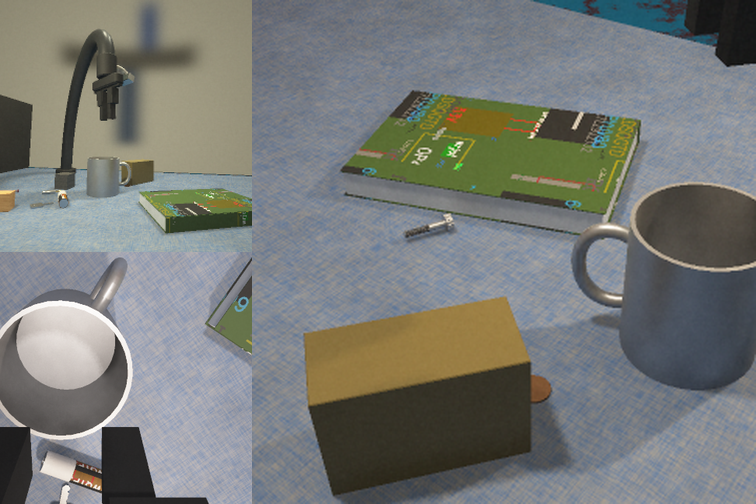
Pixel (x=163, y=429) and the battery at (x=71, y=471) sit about 0.09 m from each other.
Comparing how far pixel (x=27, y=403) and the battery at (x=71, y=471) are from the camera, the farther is the battery at (x=71, y=471).
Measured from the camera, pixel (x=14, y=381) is 0.29 m away.
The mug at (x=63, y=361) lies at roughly 0.33 m from the camera.
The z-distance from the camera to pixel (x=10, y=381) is 0.28 m.
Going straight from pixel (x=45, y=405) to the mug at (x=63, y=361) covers 0.05 m.
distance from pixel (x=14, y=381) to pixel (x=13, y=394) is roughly 0.02 m
